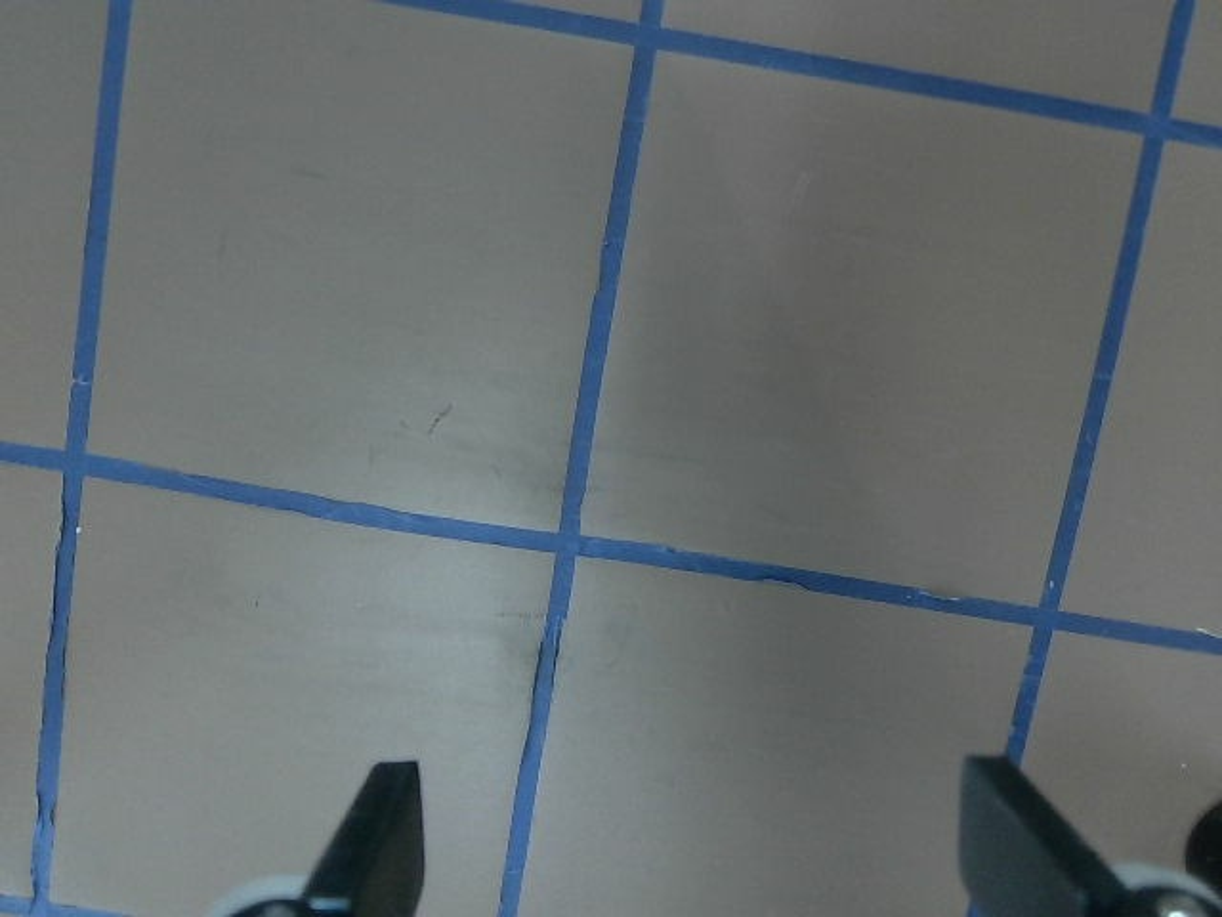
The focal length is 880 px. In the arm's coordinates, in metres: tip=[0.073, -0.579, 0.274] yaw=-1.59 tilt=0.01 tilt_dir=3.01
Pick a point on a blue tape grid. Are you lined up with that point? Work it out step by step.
Blue tape grid: pixel (575, 545)
Spot straight below the gripper: (642, 514)
Offset right in the image ≈ -0.033 m
Offset up in the image ≈ -0.016 m
Image right, in the arm's axes = (cos(yaw), sin(yaw)) = (cos(-1.59), sin(-1.59)) = (-0.019, -1.000)
Image up, in the arm's axes = (-sin(yaw), cos(yaw)) = (1.000, -0.019)
Move = offset right × image right + offset up × image up = -0.033 × (-0.019, -1.000) + (-0.016) × (1.000, -0.019) = (-0.015, 0.033) m
Target = tip + move = (0.073, -0.579) + (-0.015, 0.033) = (0.058, -0.546) m
Length of the move = √((-0.015)² + 0.033²) = 0.036 m
Lined up (within 0.02 m)? 0.036 ≥ 0.02, so no
